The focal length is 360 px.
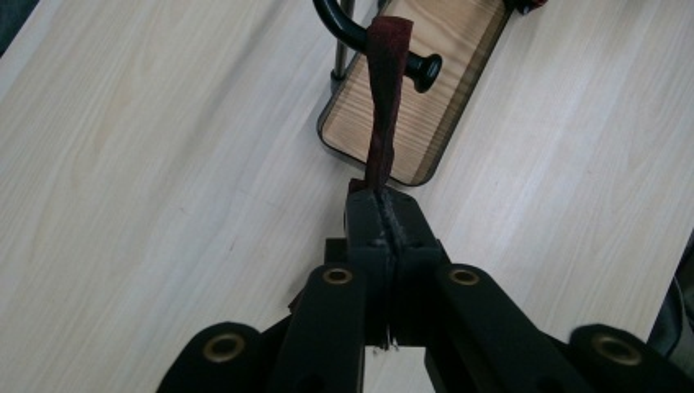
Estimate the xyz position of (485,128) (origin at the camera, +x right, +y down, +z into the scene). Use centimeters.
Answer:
(12.2, -5.9, 30.8)

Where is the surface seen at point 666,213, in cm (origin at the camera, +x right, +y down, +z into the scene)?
(27.8, 1.6, 30.4)

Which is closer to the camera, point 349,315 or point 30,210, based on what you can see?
point 349,315

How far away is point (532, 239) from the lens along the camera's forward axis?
11.79 inches

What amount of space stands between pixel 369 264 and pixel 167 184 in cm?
26.7

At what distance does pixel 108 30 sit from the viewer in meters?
0.311

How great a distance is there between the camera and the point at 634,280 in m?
0.298

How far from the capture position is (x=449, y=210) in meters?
0.301

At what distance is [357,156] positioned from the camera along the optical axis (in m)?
0.292

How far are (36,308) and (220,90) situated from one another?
9.14 inches

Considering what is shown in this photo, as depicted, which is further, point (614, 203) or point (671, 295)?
point (671, 295)

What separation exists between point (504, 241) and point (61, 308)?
0.370 meters

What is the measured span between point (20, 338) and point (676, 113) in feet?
1.929

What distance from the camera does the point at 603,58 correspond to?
319 mm

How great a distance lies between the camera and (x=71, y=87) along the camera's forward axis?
0.999 feet

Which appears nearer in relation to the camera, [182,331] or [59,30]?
[182,331]

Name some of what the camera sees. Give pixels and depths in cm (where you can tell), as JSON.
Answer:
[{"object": "dark red strap", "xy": [385, 99]}, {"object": "rack peg", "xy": [424, 69], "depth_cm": 9.3}]

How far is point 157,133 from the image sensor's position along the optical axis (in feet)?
0.990
